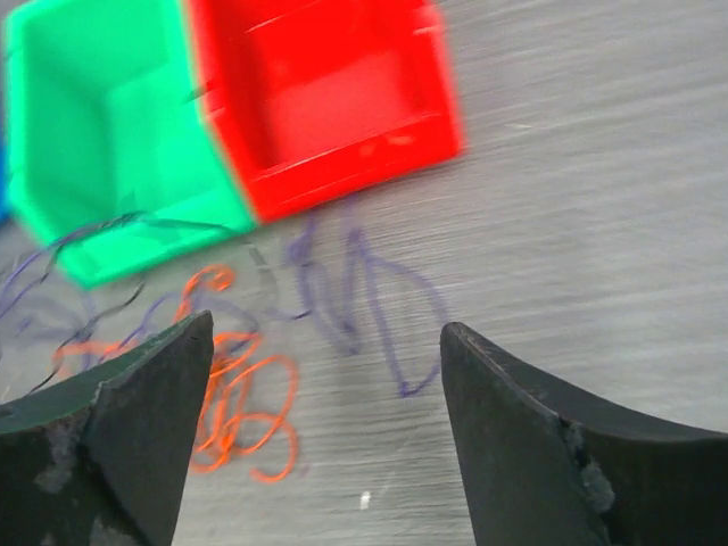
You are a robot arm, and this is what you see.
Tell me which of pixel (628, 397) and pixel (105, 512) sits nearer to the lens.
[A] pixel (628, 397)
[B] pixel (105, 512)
[B]
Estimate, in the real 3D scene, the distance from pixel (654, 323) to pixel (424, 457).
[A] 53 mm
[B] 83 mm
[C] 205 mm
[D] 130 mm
[D]
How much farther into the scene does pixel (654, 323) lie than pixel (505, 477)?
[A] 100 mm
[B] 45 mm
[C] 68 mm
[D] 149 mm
[D]
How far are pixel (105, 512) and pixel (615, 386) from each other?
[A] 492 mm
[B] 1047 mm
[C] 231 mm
[C]
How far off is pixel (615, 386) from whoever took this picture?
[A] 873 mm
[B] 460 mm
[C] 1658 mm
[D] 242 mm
[D]
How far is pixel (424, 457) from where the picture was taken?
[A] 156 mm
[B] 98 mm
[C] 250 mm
[C]
